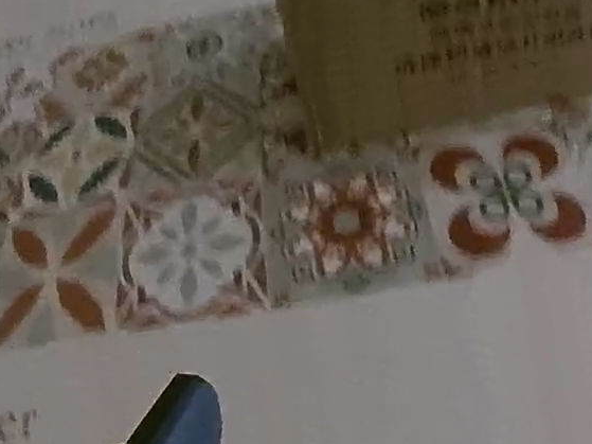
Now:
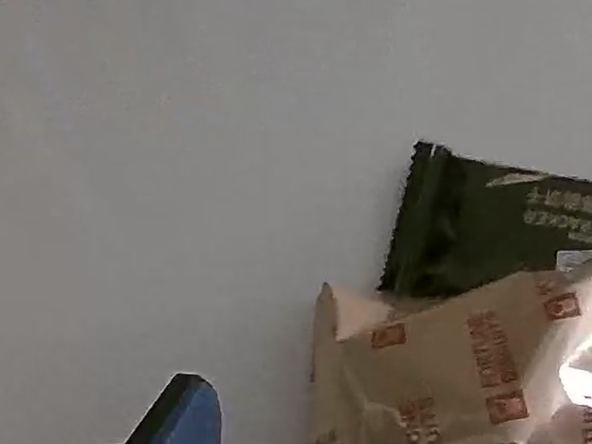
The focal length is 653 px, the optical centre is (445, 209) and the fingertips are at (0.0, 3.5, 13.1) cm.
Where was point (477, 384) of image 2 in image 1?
out of view
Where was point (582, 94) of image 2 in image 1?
[582, 420]
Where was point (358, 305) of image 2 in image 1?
out of view
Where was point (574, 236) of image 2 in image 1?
out of view
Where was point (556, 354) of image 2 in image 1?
out of view
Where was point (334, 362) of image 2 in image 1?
out of view
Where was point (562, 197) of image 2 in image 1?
out of view
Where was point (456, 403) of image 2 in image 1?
out of view
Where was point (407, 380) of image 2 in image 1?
out of view
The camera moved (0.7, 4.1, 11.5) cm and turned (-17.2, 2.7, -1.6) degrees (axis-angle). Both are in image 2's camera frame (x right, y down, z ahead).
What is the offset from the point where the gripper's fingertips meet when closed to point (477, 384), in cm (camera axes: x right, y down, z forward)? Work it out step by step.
In image 1: out of view, so can't triangulate
Estimated depth ~ 11.6 cm
Right of the camera = (x - centre x) * depth / focal length = (477 - 445) * 11.6 / 653 = 0.6 cm
Down from the camera = (y - centre y) * depth / focal length = (384 - 209) * 11.6 / 653 = 3.1 cm
Offset = (right, down, depth) - fingertips = (0.6, 3.1, 11.6) - (0.0, 3.5, 13.1) = (0.6, -0.4, -1.5) cm
Is that point where the fingertips would close? yes
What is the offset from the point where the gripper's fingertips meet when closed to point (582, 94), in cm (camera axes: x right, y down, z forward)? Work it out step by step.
In image 1: (582, 420)
Lens distortion: too large to triangulate
Estimated depth ~ 18.0 cm
Right of the camera = (x - centre x) * depth / focal length = (582 - 445) * 18.0 / 653 = 3.8 cm
Down from the camera = (y - centre y) * depth / focal length = (94 - 209) * 18.0 / 653 = -3.2 cm
Offset = (right, down, depth) - fingertips = (3.8, -3.2, 18.0) - (0.0, 3.5, 13.1) = (3.8, -6.7, 4.9) cm
Is that point where the fingertips would close? no
